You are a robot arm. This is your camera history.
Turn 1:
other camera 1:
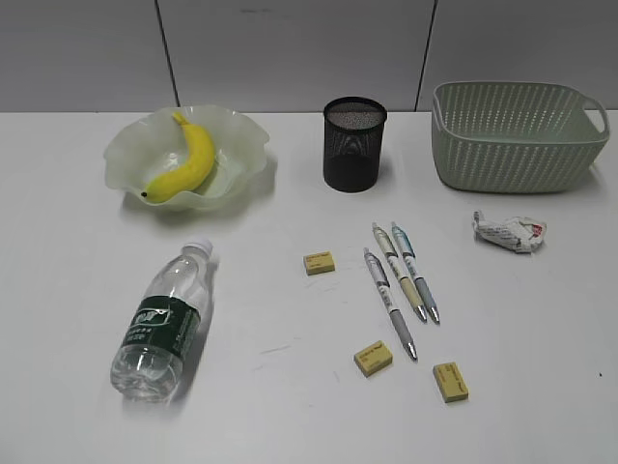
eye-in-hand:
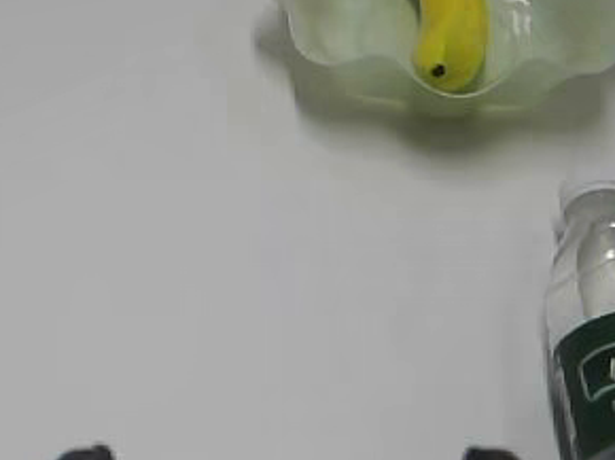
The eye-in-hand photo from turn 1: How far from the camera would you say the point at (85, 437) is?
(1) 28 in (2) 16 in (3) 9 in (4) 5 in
2
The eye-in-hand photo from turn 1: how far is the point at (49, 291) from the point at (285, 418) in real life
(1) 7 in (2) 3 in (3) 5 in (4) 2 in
3
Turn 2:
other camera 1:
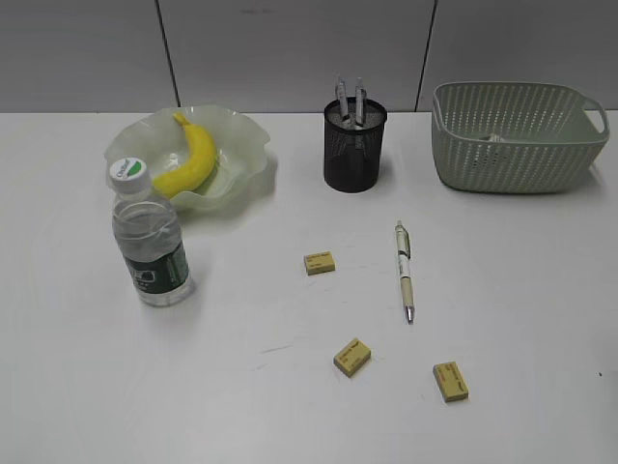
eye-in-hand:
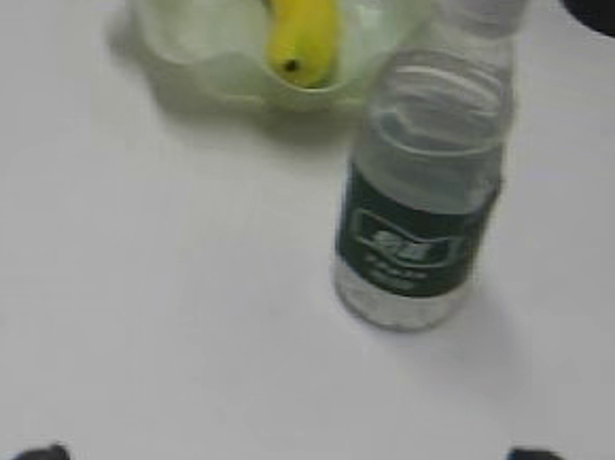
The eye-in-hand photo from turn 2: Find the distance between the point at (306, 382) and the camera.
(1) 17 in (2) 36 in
1
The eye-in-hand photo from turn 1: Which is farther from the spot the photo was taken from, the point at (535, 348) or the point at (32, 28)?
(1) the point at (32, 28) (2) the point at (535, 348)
1
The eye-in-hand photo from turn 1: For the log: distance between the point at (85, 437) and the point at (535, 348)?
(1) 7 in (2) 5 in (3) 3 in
1
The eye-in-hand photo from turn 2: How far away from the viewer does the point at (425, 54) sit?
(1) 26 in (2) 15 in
2
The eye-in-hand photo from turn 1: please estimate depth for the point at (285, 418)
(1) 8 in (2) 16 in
2
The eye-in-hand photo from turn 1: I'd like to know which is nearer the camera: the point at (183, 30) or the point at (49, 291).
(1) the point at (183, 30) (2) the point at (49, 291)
2
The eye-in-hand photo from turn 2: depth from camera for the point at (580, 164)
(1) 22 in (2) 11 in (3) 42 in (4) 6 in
1
